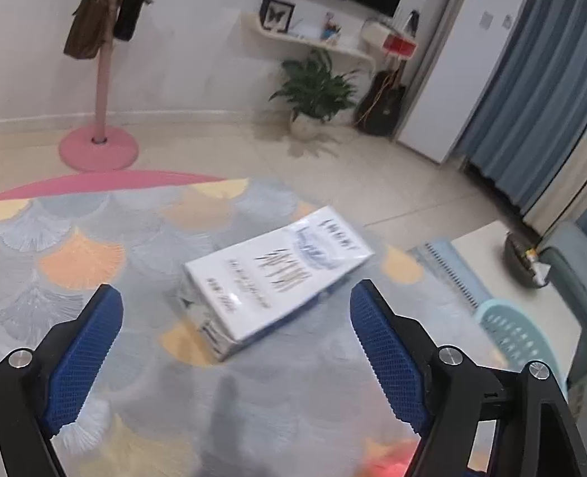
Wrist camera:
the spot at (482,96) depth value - 2.22 meters
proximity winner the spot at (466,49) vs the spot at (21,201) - the spot at (21,201)
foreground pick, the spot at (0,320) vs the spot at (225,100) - the spot at (0,320)
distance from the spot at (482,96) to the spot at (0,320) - 2.88 meters
